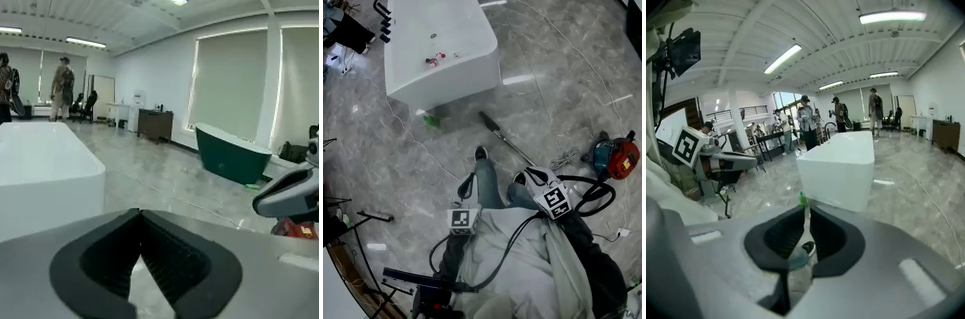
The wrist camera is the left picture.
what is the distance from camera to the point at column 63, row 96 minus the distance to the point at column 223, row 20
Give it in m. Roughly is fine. around 1.1 metres
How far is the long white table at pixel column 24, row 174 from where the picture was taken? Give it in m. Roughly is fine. around 0.6 metres
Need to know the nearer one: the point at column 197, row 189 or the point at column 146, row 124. the point at column 197, row 189
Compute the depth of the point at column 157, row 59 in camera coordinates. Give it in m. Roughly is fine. around 3.8 metres
